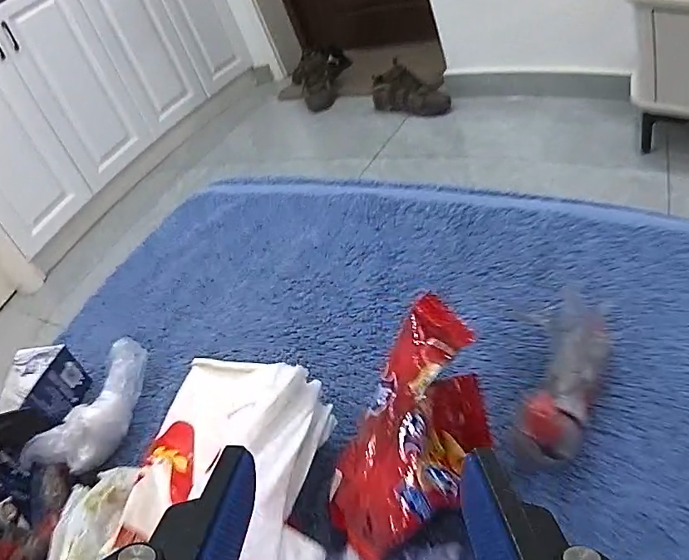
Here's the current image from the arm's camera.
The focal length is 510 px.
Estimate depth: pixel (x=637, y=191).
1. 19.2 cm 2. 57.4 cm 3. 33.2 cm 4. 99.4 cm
4. 99.4 cm
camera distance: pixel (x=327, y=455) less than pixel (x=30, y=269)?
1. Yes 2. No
1. Yes
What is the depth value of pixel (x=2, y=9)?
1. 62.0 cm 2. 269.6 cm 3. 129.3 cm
3. 129.3 cm
